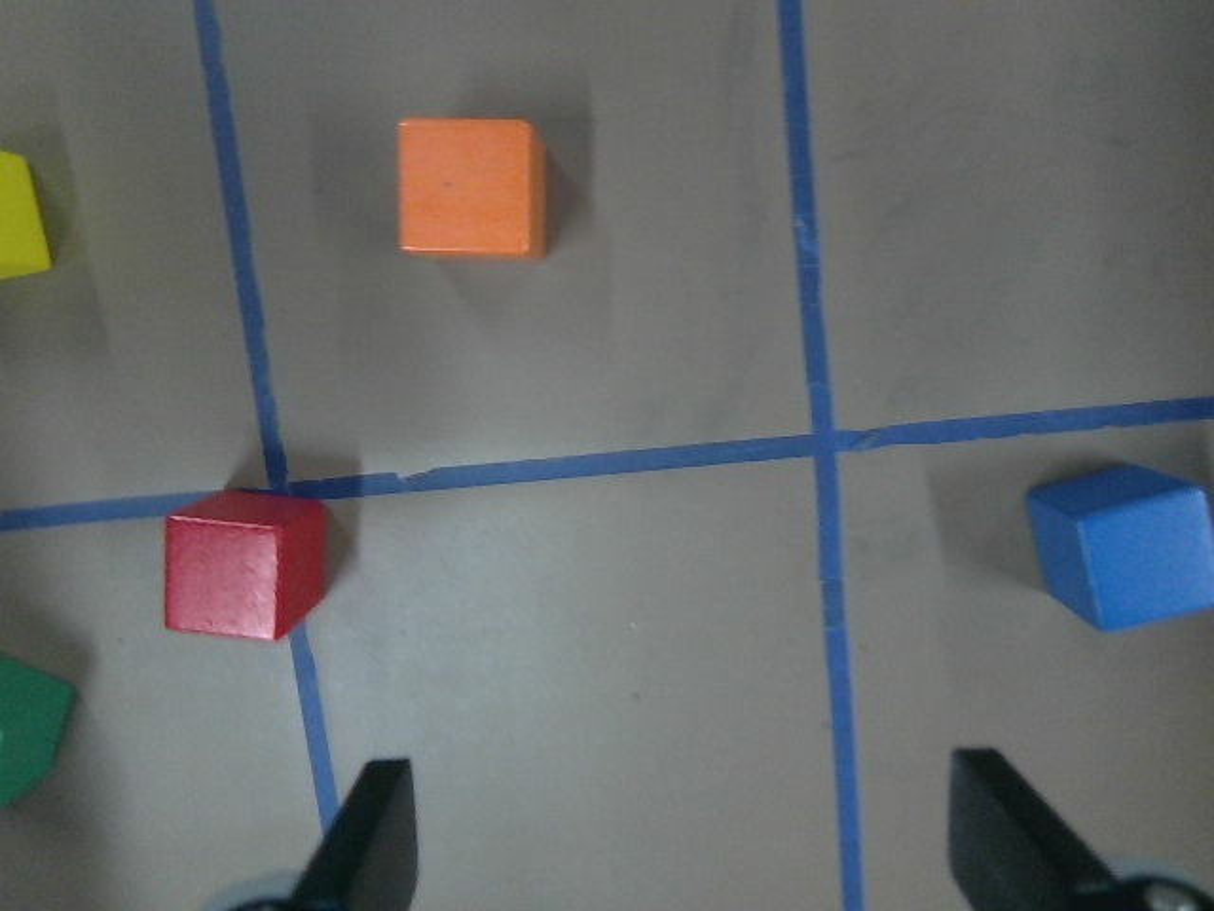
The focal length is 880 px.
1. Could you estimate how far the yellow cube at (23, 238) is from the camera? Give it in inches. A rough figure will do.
Approximately 15 inches.
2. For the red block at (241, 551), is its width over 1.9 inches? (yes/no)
Yes.
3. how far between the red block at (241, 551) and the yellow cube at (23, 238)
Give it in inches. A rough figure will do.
Approximately 6 inches.
